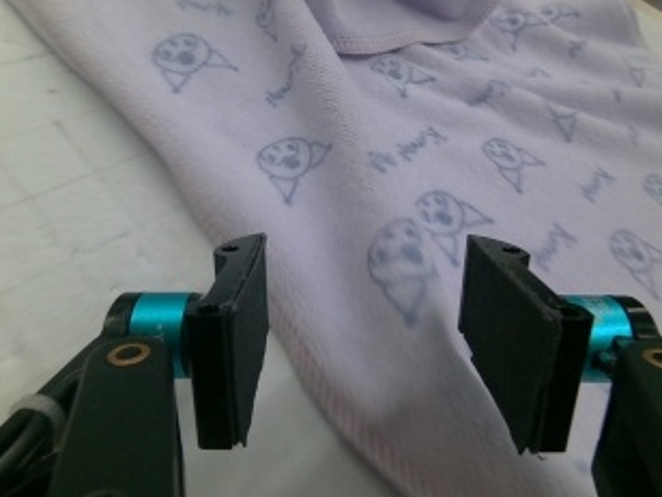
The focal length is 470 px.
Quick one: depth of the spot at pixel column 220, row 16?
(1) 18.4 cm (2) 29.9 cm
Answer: 1
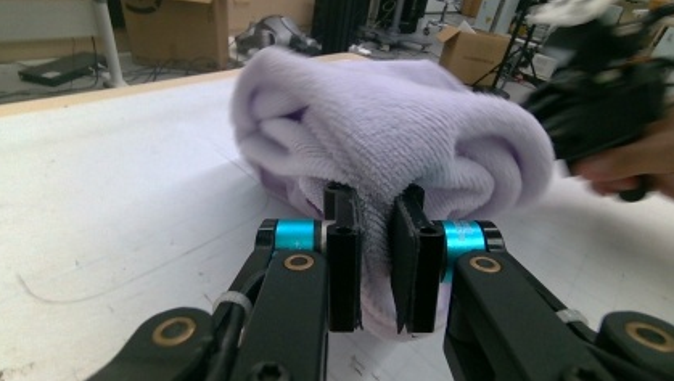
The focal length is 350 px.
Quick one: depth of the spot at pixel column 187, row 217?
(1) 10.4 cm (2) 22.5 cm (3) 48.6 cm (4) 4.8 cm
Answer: 2
